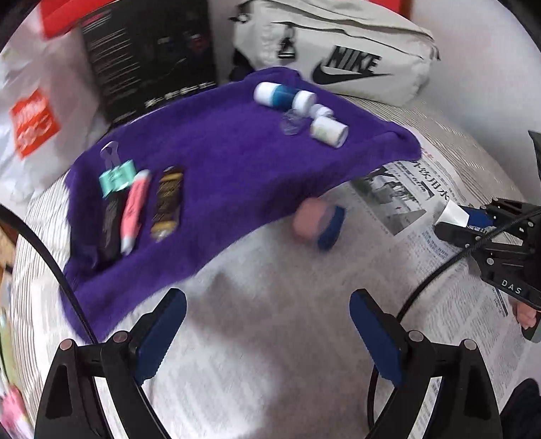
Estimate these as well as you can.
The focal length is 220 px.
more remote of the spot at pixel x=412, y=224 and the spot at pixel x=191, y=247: spot at pixel x=412, y=224
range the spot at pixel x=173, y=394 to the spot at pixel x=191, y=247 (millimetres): 103
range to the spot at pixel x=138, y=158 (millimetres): 224
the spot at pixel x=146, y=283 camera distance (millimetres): 129
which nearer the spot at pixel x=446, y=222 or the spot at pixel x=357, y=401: spot at pixel x=357, y=401
